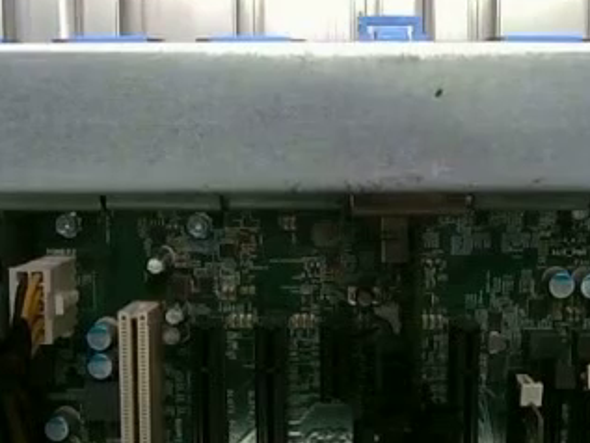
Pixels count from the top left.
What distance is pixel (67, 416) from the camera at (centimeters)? approximately 24.4 centimeters
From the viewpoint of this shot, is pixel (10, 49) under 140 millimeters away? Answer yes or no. yes
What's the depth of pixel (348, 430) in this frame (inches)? approximately 9.4 inches
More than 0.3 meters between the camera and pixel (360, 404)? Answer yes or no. no
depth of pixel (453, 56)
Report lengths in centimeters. approximately 8.0 centimeters
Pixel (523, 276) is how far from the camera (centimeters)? approximately 22.9 centimeters
